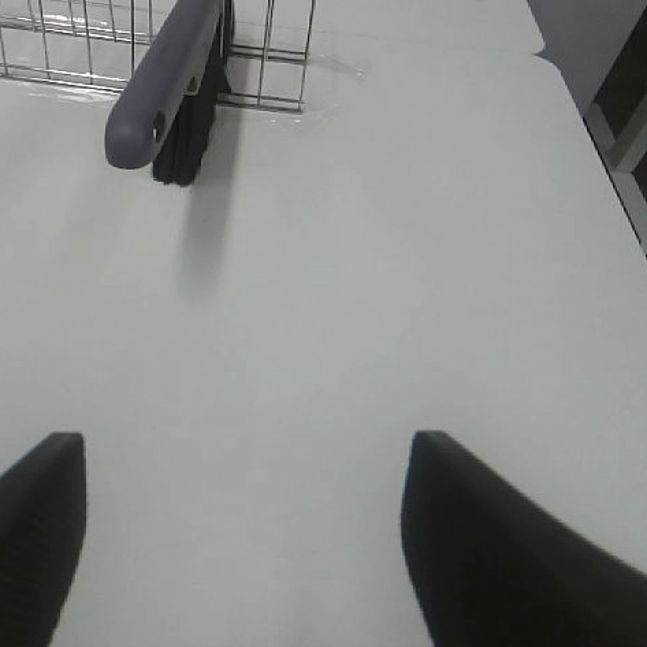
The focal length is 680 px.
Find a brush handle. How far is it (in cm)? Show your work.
Location: (171, 67)
Endpoints: (139, 66), (185, 94)
Size in pixels = √((185 − 139)² + (94 − 66)²) = 54 px
True size ≈ 3.3 cm
Depth = focal length × true size / size in pixels = 680 × 3.3 / 54 = 41.6 cm
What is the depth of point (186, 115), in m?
0.51
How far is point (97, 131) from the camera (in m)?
0.56
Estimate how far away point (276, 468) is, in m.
0.38
